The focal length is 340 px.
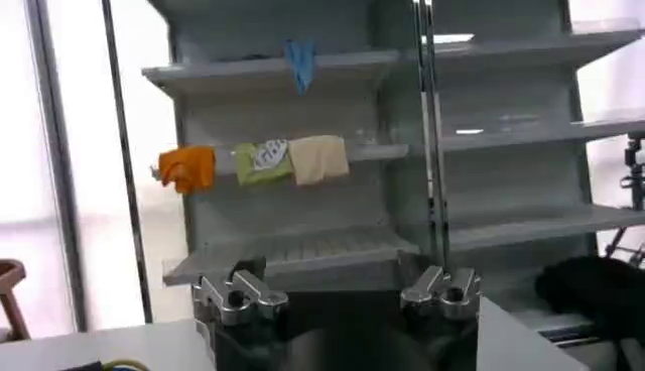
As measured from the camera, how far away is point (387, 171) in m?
1.534

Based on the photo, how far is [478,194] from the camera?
1.600 m

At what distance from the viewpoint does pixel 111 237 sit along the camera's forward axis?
172.0 centimetres

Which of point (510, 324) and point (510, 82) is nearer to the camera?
point (510, 324)

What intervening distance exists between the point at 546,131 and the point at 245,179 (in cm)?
113.4

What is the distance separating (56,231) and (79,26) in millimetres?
1049

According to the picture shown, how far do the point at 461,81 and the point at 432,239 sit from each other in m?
0.880

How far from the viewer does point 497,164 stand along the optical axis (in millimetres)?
1598

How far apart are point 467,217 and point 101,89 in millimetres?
1923

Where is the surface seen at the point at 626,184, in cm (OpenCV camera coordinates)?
(149.3, -3.4, 164.3)

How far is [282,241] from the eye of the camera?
1.452m

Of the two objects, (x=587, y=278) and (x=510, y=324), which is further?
(x=587, y=278)

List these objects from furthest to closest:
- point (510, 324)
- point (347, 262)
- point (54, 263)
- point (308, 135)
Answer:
point (54, 263), point (308, 135), point (347, 262), point (510, 324)

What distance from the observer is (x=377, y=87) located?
1532 millimetres

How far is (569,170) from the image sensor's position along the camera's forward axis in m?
1.631

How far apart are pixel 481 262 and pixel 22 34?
8.218 feet

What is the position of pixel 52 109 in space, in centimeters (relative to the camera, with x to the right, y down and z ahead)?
(-139.1, -41.9, 167.9)

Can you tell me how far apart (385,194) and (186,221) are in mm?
913

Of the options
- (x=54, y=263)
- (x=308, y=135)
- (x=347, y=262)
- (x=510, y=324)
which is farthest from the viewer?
(x=54, y=263)

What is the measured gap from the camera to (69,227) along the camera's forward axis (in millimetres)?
1702

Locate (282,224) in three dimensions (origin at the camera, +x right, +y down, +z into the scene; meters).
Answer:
(-0.201, 0.149, 1.539)

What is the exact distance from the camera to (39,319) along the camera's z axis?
1.743m

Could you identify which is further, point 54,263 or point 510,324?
point 54,263
